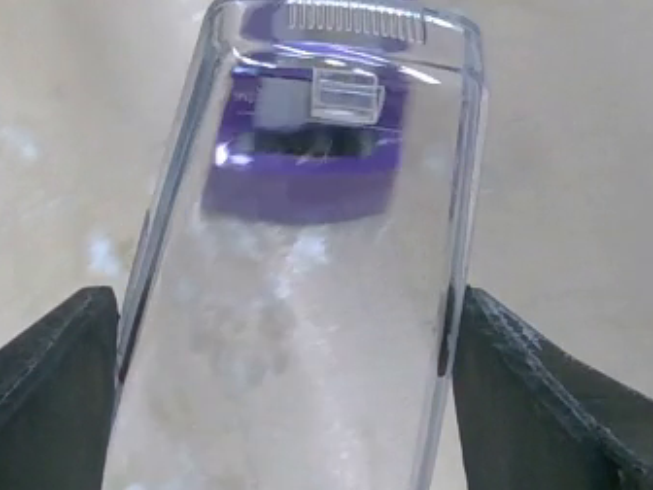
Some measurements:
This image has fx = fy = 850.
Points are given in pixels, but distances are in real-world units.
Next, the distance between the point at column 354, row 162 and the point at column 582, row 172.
Between the point at column 354, row 162 and the point at column 582, row 172, the distance is 347mm.
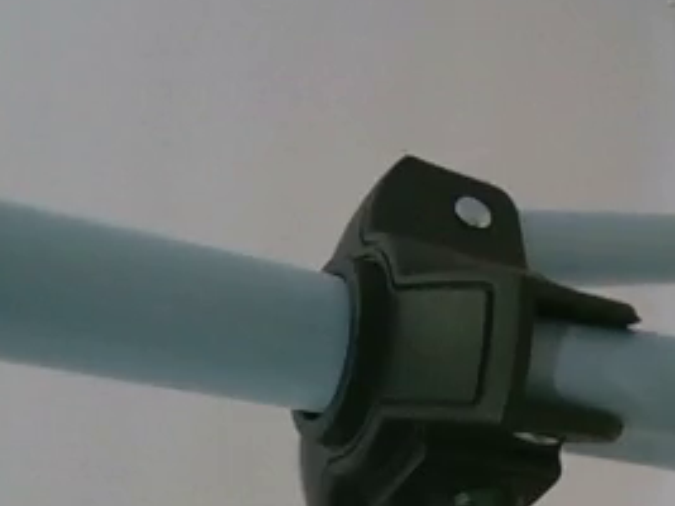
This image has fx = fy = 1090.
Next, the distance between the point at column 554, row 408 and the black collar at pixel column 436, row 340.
Between the point at column 554, row 408 and the black collar at pixel column 436, row 340, the distance is 16mm.
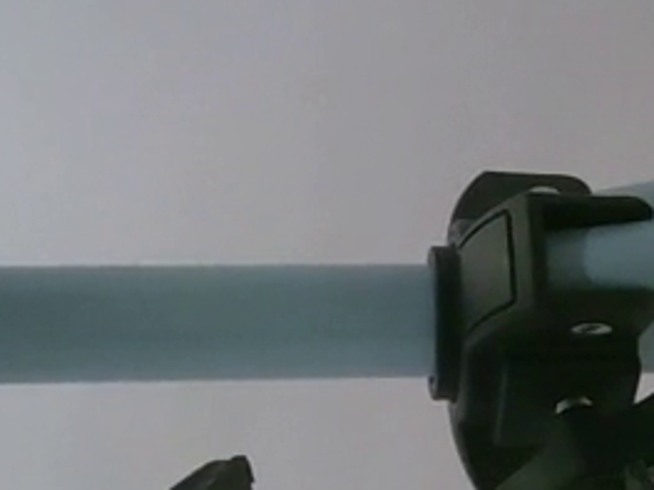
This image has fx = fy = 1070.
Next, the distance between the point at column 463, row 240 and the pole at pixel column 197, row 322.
Between the point at column 463, row 240 and the pole at pixel column 197, row 322, the distance is 44mm.
